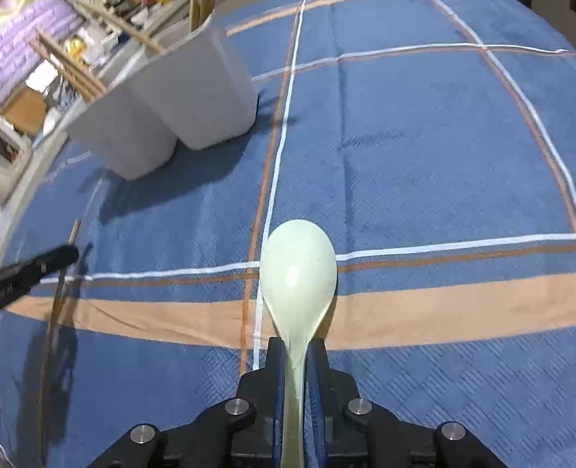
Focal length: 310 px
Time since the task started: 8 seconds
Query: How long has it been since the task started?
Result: It has been 8 seconds since the task started.
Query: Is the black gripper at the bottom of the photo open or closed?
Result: Closed on a handle
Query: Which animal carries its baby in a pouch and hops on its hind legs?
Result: A kangaroo
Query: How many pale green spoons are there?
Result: One
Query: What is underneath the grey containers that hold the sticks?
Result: A blue striped cloth
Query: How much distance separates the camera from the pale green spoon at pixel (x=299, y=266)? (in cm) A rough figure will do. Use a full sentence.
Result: By my estimate, the pale green spoon at pixel (x=299, y=266) is 14 cm from the camera.
